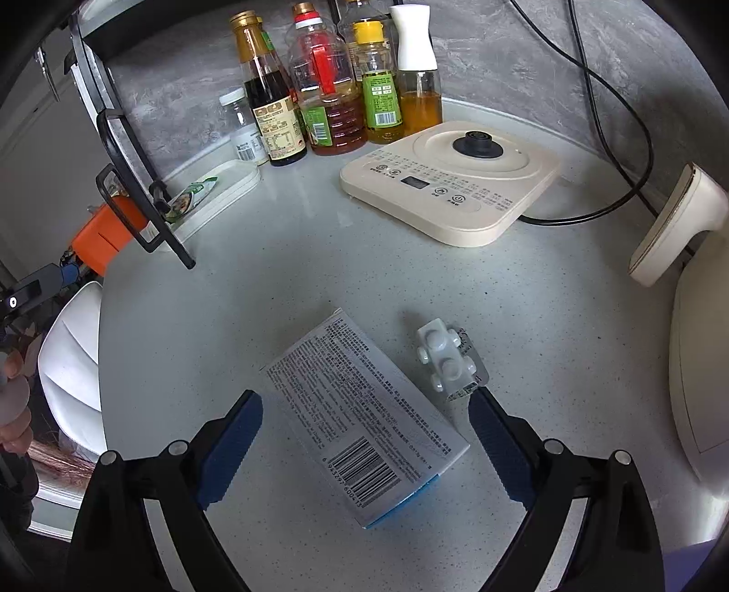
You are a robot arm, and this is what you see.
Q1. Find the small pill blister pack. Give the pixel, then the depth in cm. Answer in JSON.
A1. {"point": [449, 358], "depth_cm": 14}

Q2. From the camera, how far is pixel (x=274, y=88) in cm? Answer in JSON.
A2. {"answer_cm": 26}

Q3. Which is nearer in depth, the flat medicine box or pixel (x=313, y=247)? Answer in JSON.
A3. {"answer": "flat medicine box"}

